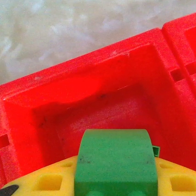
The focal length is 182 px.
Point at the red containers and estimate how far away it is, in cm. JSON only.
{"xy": [80, 64], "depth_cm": 11.5}
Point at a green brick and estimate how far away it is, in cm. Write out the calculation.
Position in the image: (116, 166)
Edge pixels: (75, 169), (157, 169)
Size in the image = 157 - 75 = 82 px
Actual size ≈ 3.1 cm
Distance = focal length × actual size / size in the image = 182 × 3.1 / 82 = 6.9 cm
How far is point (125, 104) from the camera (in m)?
0.184
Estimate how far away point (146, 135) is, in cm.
8.7
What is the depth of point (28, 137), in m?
0.125
